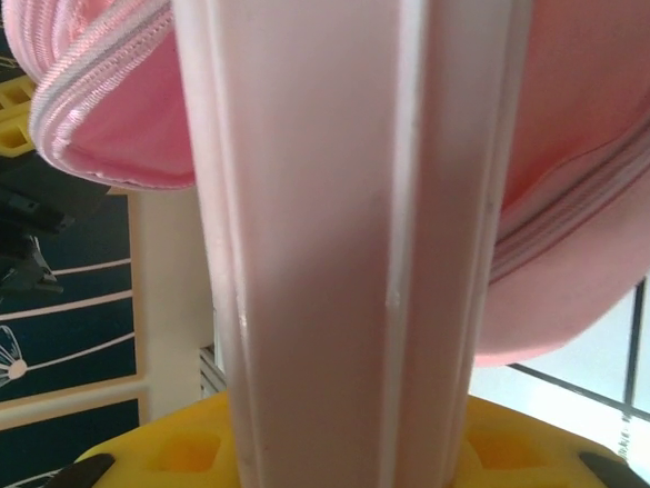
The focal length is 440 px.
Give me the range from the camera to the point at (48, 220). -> I'd estimate 0.224 m.
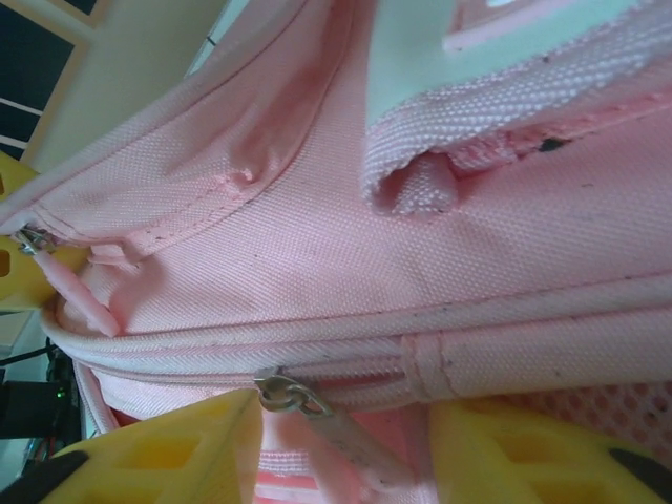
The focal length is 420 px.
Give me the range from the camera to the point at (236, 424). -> I'd estimate 0.073 m.
